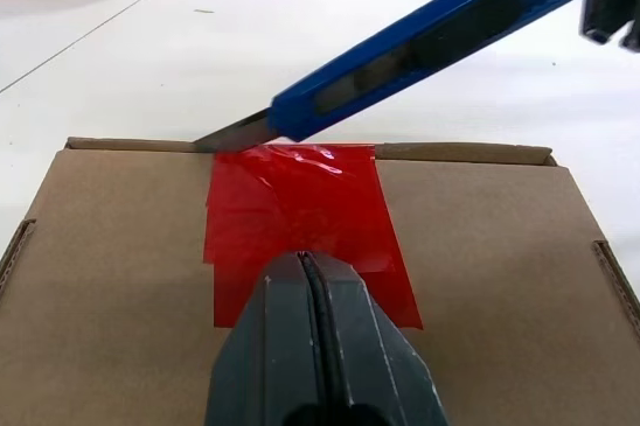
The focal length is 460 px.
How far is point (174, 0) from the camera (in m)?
0.30
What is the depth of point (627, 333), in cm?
9.9
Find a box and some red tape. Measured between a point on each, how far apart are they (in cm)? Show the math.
Box: at (68, 410), depth ~ 8.7 cm
Red tape: at (278, 197), depth ~ 12.5 cm
Offset in the image plane ~ 6.0 cm
Depth offset = 12.5 - 8.7 = 3.8 cm
Straight-line distance = sqrt(offset in the image plane**2 + depth offset**2) = sqrt(6.0**2 + 3.8**2) = 7.1 cm
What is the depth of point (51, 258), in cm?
11.3
